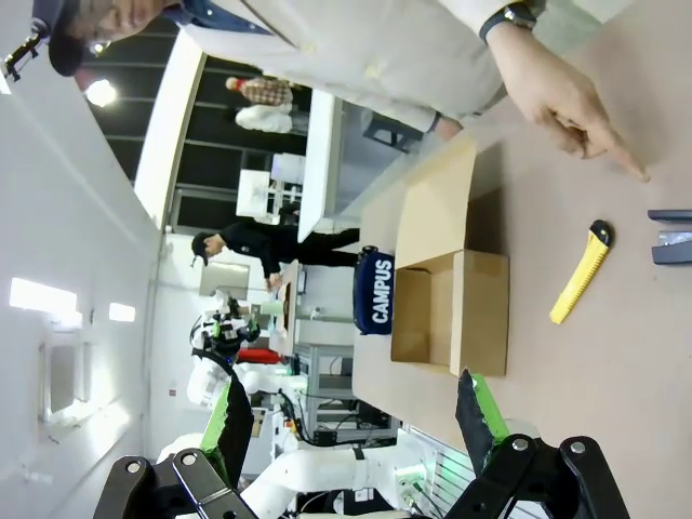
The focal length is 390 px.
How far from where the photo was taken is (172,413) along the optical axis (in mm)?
5278

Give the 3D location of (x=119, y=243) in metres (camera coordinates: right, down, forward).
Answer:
(-2.461, -0.275, 3.787)

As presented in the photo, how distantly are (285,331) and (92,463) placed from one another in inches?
100.55

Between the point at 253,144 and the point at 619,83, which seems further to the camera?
the point at 253,144

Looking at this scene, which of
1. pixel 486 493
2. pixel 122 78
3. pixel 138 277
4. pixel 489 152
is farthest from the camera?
pixel 122 78

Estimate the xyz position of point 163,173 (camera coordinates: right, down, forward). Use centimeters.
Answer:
(-291.0, -152.6, 570.6)

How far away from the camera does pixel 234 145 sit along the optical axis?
6218 millimetres

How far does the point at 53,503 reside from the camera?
1.920 metres

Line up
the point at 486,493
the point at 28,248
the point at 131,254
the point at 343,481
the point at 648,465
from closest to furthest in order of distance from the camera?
the point at 486,493 < the point at 648,465 < the point at 343,481 < the point at 28,248 < the point at 131,254

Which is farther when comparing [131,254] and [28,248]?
[131,254]

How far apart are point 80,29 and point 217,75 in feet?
22.501

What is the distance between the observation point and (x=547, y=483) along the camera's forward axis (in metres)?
0.093

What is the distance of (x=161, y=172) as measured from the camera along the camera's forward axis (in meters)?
5.694

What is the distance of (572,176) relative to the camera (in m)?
0.448

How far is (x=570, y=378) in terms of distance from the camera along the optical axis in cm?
42.0

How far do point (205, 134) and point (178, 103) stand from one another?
0.795 m

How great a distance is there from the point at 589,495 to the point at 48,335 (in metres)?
3.077

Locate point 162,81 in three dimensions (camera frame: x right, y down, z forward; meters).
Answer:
(-3.239, -3.312, 5.886)

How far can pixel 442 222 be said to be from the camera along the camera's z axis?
625mm

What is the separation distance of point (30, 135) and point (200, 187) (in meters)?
4.333

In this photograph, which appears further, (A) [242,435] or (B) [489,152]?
(B) [489,152]

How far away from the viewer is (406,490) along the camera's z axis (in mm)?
919

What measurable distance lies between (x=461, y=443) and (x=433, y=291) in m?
0.308
